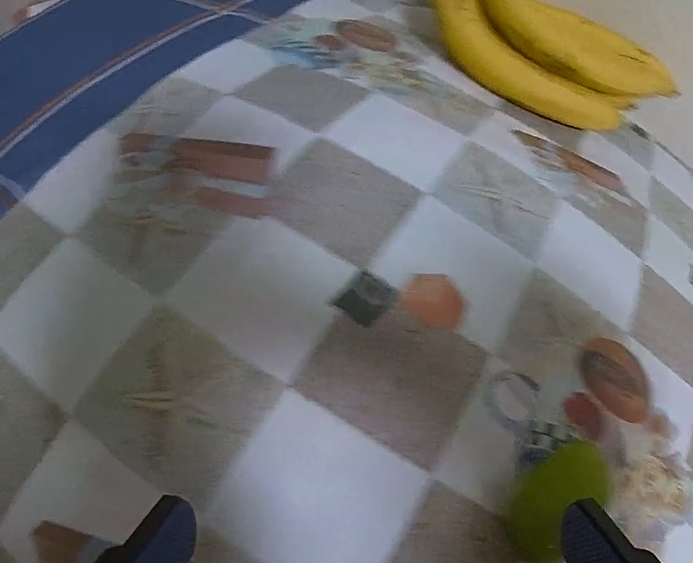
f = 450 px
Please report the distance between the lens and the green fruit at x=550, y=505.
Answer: It's roughly 13.0 cm from the lens.
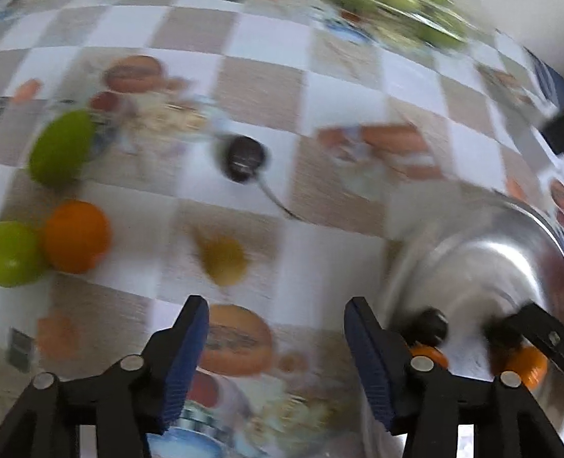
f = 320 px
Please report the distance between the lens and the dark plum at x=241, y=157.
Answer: It's roughly 17.8 cm from the lens.
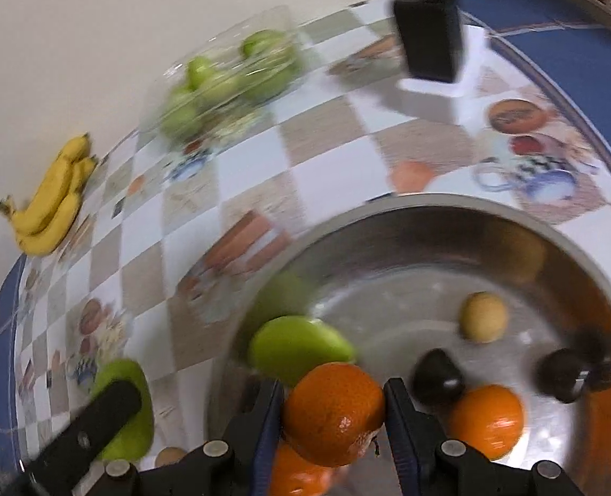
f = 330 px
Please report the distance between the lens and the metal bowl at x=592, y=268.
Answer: It's roughly 11.4 cm from the lens.
